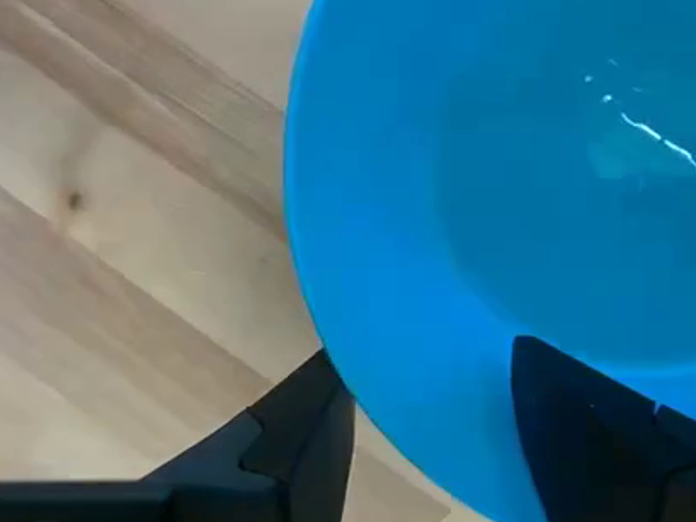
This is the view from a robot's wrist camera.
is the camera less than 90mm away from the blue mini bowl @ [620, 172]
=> no
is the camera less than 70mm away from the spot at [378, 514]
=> no
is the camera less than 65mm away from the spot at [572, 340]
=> no
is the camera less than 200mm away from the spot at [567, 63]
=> yes
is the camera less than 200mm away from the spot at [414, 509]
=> yes
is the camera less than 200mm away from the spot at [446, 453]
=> yes
